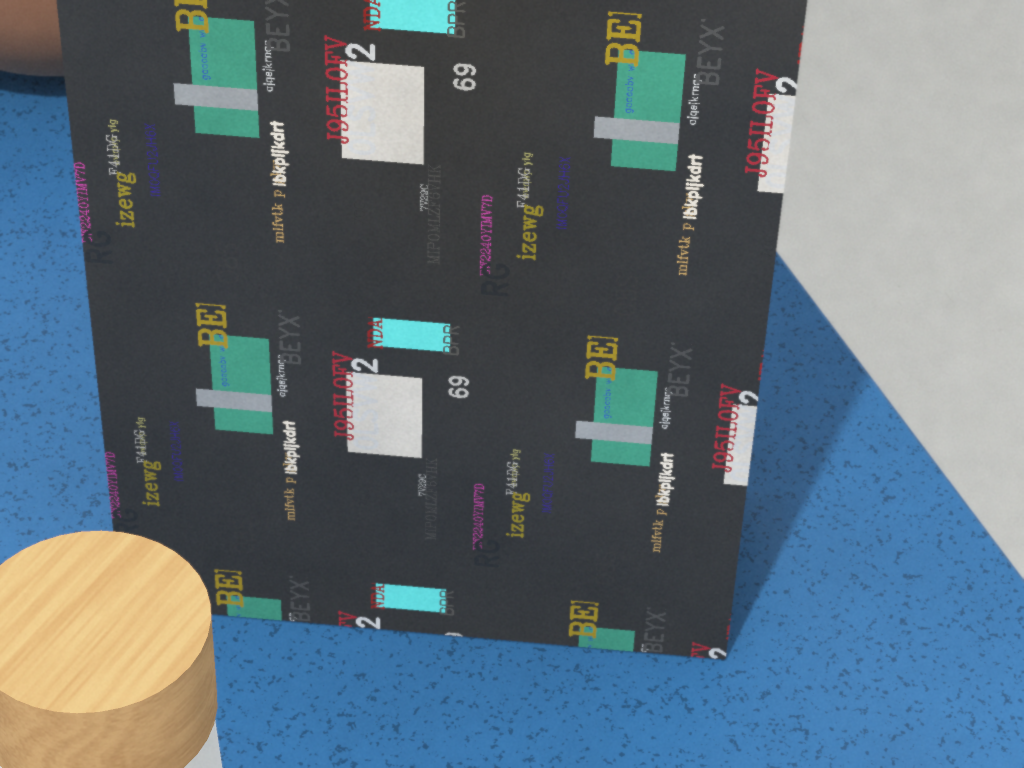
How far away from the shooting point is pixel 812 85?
2213mm

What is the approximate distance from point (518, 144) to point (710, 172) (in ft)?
0.13

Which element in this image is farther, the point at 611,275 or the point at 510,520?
the point at 510,520

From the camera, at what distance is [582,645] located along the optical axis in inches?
25.18

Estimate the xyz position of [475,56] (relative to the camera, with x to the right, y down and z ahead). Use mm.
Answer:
(-7, -63, 525)

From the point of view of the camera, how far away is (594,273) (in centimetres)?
56.0

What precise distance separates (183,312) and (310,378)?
3.1 centimetres

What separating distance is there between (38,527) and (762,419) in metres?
0.18

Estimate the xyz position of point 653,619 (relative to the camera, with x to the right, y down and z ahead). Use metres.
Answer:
(0.033, 0.054, 0.631)

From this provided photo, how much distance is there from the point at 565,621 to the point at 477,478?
0.163 ft

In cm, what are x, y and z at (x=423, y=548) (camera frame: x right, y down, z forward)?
(-2.0, 3.7, 62.2)

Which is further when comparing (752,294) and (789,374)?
(789,374)

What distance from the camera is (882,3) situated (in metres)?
2.30

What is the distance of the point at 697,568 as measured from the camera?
61.8cm

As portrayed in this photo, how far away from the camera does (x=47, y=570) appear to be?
0.34m

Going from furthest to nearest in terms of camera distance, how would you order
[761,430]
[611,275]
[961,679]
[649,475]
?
[761,430], [961,679], [649,475], [611,275]

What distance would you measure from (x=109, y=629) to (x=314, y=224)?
230mm

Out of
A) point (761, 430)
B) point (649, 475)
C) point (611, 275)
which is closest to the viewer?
point (611, 275)

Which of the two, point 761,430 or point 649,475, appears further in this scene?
point 761,430

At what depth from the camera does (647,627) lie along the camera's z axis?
2.077ft

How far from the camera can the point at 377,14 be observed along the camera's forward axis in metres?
0.52

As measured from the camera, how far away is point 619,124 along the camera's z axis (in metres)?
0.53

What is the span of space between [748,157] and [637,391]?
68 millimetres
